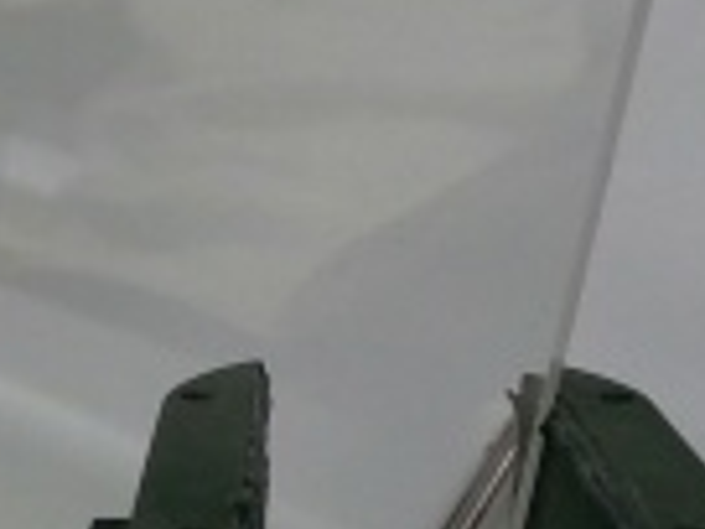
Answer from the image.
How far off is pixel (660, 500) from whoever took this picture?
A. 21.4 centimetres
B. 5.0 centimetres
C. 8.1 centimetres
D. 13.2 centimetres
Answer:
C
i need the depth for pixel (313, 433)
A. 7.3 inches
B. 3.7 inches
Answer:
A
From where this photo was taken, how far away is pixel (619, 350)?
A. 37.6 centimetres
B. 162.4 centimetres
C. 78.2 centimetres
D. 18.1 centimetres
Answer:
D
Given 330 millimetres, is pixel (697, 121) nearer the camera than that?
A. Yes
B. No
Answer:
A
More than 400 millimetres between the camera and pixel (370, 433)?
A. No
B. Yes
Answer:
A
